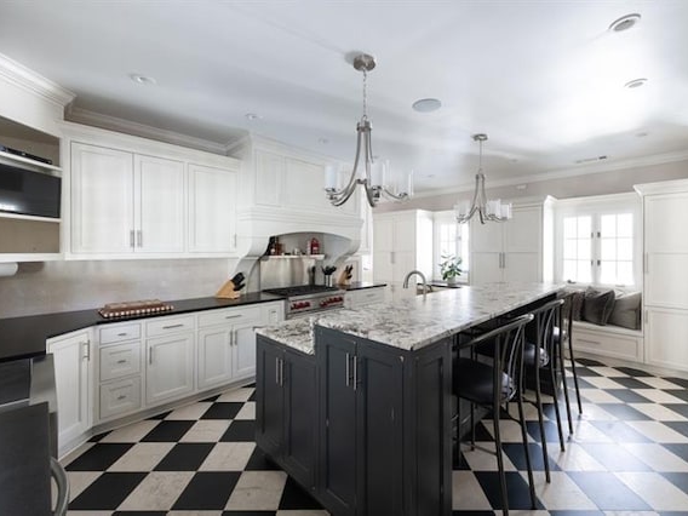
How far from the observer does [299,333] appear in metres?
2.11

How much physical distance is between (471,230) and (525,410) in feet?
10.8

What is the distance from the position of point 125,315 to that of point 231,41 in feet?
7.22

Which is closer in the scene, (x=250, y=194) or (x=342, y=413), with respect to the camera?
(x=342, y=413)

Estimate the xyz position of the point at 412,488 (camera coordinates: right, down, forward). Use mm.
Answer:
(285, 955, 1341)

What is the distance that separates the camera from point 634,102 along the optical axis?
105 inches

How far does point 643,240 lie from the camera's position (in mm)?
3793

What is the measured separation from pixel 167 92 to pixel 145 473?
9.00 feet

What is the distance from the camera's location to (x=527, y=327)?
2.98 m

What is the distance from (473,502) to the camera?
184 cm

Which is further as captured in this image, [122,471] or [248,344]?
[248,344]

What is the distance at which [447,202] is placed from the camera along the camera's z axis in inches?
253

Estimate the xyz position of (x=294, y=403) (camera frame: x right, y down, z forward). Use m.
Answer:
(-0.28, 0.85, 1.91)

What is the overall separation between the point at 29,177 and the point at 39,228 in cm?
45

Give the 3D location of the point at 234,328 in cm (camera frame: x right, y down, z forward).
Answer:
(-111, 72, 335)

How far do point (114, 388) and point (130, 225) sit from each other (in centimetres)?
136

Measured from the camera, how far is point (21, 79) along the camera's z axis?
227 cm

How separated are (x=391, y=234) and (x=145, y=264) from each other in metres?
4.41

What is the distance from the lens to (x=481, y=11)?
1677 millimetres

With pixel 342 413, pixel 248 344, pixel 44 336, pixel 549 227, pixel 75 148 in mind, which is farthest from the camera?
pixel 549 227

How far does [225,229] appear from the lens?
3.65 metres

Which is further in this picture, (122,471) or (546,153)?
(546,153)

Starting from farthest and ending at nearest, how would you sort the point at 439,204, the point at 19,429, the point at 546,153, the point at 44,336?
1. the point at 439,204
2. the point at 546,153
3. the point at 44,336
4. the point at 19,429
